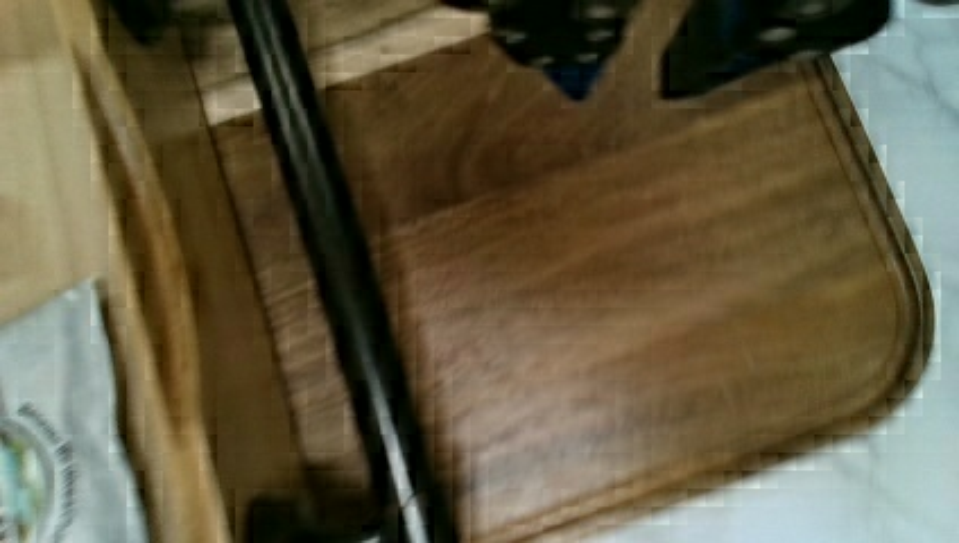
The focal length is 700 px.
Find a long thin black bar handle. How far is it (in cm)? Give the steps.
Location: (338, 250)
Edges: (318, 278), (370, 262)
Size in the image = sqrt((370 - 318)^2 + (278 - 262)^2) = 54 px
True size ≈ 1.9 cm
Depth = focal length * true size / size in the image = 700 * 1.9 / 54 = 24.6 cm
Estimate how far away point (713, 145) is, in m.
0.315
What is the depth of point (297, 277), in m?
0.312
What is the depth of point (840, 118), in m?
0.315
